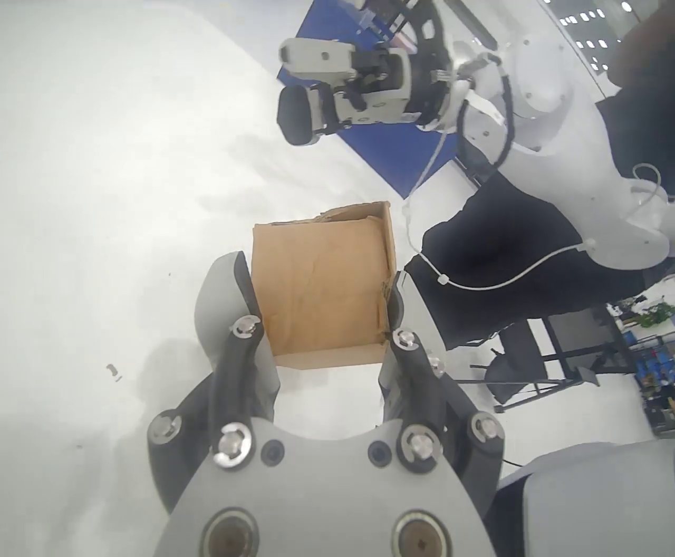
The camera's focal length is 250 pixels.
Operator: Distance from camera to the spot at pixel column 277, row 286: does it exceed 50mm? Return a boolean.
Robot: true
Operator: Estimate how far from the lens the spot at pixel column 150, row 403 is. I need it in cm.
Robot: 15.3cm
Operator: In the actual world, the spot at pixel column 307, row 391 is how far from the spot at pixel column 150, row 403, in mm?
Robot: 116mm
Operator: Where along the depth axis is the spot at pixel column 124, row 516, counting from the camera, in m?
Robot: 0.122m
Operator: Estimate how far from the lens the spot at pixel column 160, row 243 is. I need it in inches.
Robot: 8.0in
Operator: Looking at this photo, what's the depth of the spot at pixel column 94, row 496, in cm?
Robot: 11.9cm
